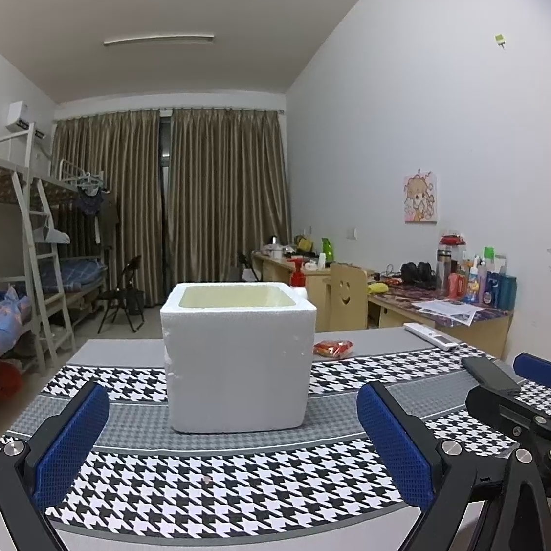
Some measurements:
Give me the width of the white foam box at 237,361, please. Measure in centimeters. 16.6cm.
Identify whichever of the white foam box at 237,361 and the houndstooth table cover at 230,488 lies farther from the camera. The white foam box.
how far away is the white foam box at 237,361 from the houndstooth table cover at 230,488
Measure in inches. 5.4in.
